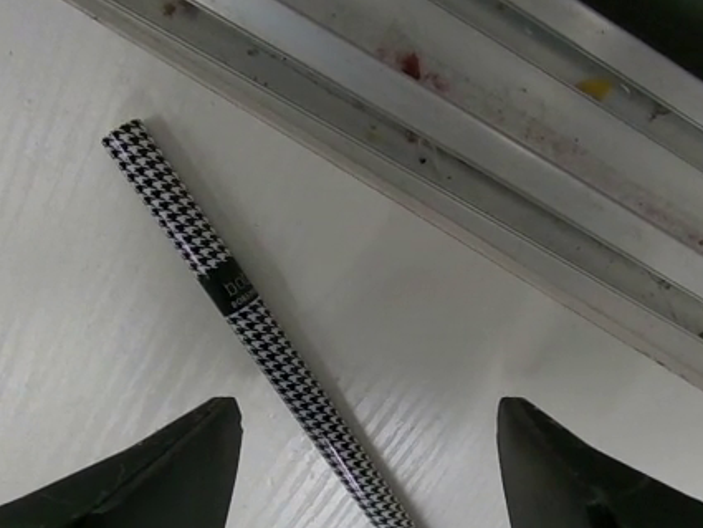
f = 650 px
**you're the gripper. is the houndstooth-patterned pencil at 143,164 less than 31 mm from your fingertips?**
Nope

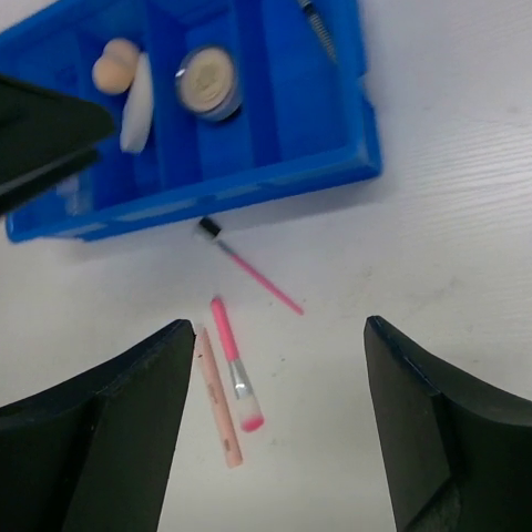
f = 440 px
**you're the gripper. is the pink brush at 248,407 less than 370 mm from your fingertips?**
Yep

